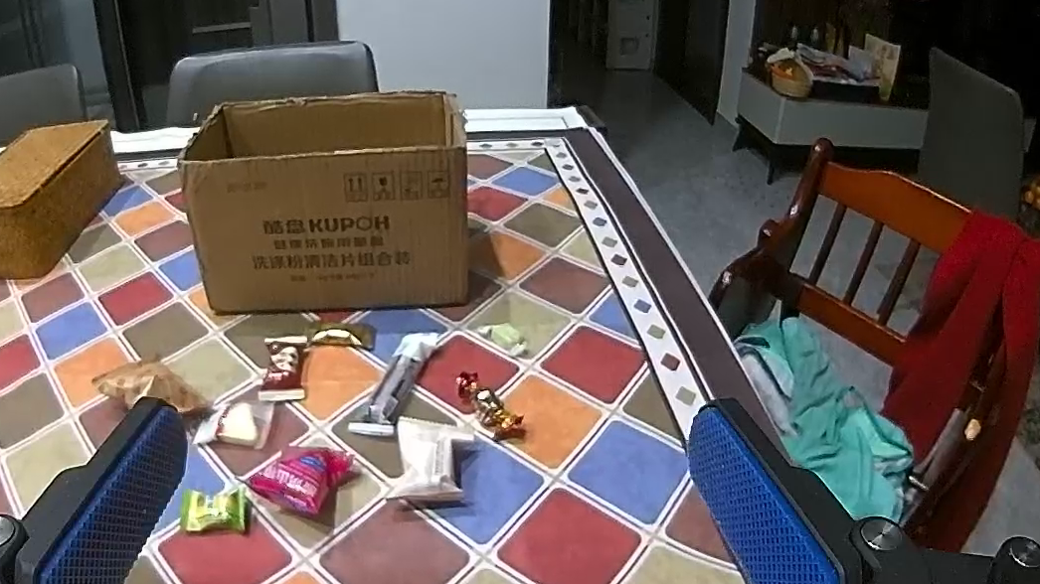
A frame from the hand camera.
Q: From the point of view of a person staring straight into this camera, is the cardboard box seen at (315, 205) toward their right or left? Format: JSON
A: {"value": "right"}
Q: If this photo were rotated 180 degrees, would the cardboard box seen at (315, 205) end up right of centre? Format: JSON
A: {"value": "yes"}
